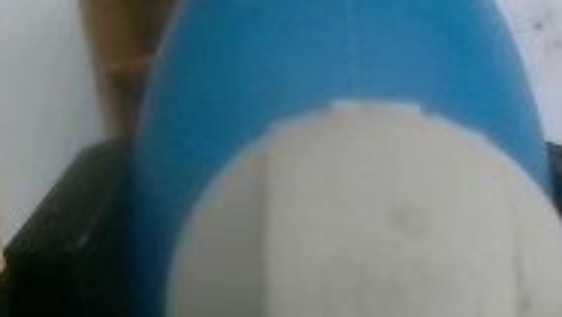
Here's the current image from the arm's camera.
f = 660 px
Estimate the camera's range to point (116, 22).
The range from the camera to point (116, 22) is 30.2 centimeters.

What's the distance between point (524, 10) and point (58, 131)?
The Euclidean distance from point (524, 10) to point (58, 131) measures 31.5 centimeters.

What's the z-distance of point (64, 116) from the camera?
The estimated depth of point (64, 116) from the camera is 43.9 centimeters.

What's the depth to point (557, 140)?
From the look of it, point (557, 140) is 42.0 centimeters from the camera.

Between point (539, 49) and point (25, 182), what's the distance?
The segment joining point (539, 49) and point (25, 182) has a length of 34.9 centimeters.

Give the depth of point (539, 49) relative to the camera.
From where the picture was taken, point (539, 49) is about 42.2 centimeters away.

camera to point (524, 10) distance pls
The depth of point (524, 10) is 42.4 centimeters.

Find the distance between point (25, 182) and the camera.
The distance between the camera and point (25, 182) comes out to 44.1 centimeters.

